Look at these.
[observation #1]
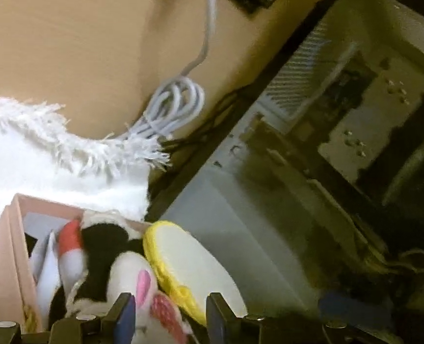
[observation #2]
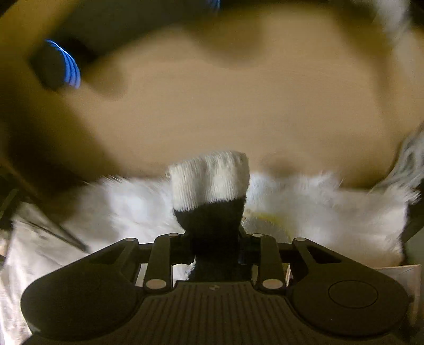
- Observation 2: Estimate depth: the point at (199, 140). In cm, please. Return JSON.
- {"estimate_cm": 22.6}
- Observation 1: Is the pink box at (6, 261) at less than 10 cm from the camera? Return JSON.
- {"estimate": false}
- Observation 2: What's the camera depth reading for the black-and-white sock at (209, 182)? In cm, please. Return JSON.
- {"estimate_cm": 10.1}
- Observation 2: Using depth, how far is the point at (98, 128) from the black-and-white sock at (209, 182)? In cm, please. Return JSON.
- {"estimate_cm": 20.9}
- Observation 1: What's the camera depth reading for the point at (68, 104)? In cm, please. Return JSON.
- {"estimate_cm": 36.4}
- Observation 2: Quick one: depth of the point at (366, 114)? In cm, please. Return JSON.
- {"estimate_cm": 15.5}
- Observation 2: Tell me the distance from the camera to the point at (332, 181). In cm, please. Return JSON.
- {"estimate_cm": 22.9}
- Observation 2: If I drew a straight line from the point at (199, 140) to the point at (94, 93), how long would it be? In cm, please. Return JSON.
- {"estimate_cm": 14.0}
